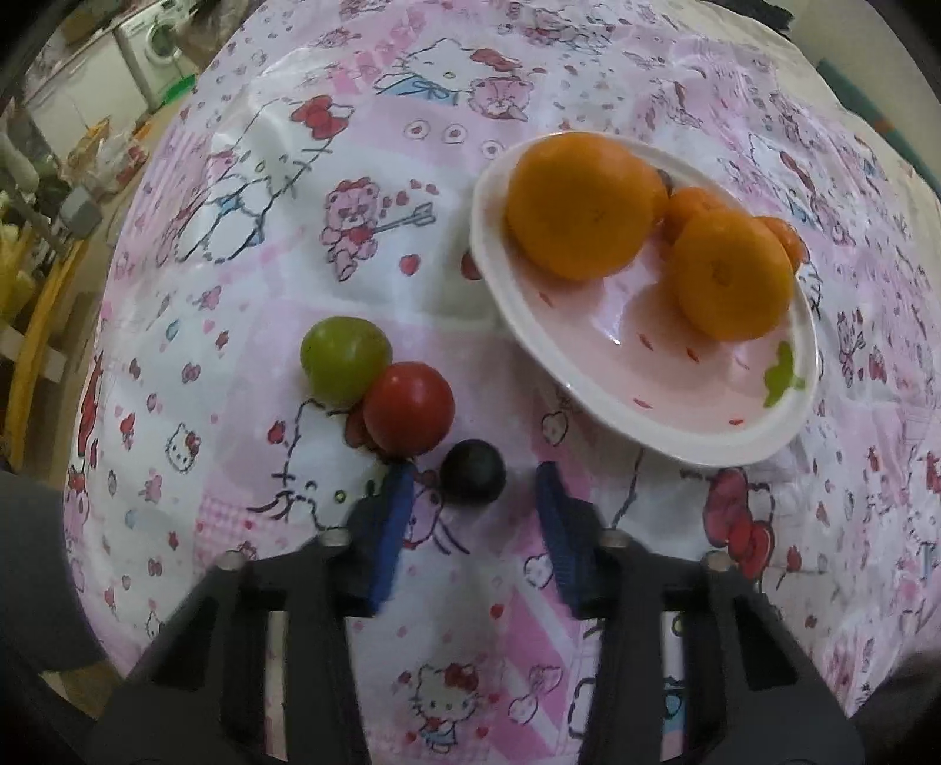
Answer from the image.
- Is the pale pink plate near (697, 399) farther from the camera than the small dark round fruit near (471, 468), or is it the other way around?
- The pale pink plate.
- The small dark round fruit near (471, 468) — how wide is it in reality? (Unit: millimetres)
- About 22 millimetres.
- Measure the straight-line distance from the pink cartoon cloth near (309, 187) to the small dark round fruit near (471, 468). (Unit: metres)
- About 0.148 metres.
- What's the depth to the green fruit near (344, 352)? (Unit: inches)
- About 4.4 inches.
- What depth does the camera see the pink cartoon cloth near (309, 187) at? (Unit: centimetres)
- About 14.5 centimetres.
